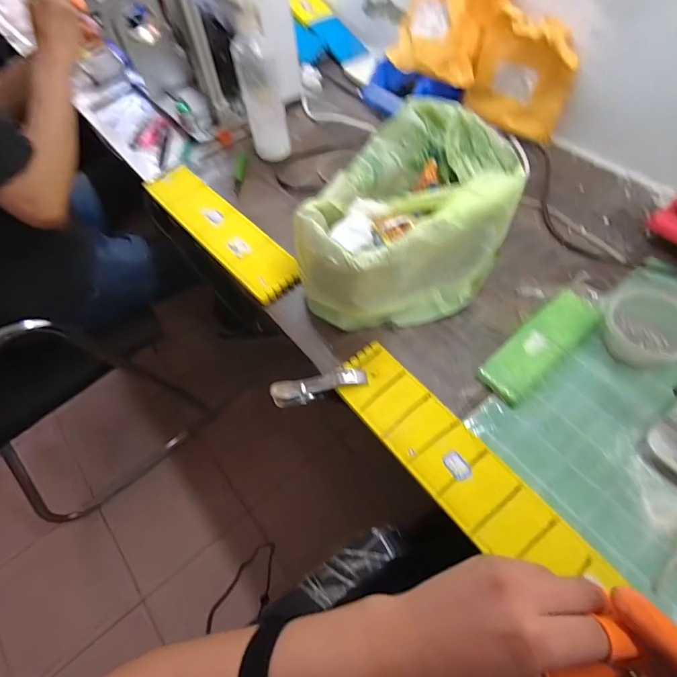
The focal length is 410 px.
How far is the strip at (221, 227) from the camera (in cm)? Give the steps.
Edges: (165, 173), (286, 291)
Actual size ≈ 26.7 cm
Apparent size = √((286 − 165)² + (291 − 173)²) = 169 px
Distance = focal length × actual size / apparent size = 410 × 26.7 / 169 = 64.8 cm
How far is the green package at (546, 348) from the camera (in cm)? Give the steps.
Edges: (493, 392), (587, 299)
Actual size ≈ 16.3 cm
Apparent size = √((587 − 493)² + (392 − 299)²) = 132 px
Distance = focal length × actual size / apparent size = 410 × 16.3 / 132 = 50.6 cm
